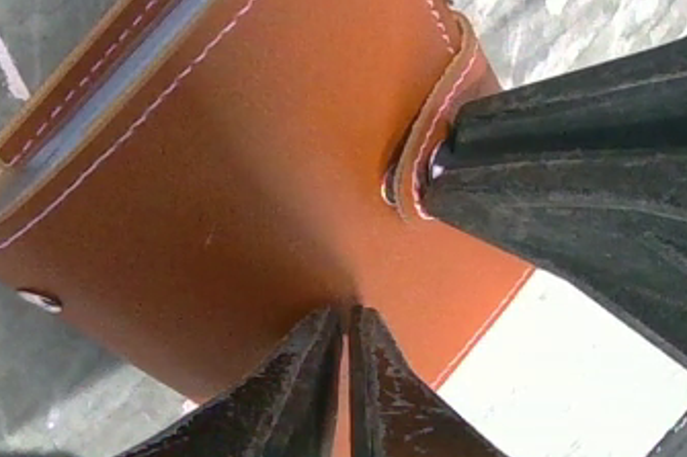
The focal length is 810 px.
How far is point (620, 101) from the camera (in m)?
0.122
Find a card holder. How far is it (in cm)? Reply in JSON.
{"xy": [210, 185], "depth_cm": 11.8}
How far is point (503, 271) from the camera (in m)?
0.176
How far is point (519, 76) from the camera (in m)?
0.188
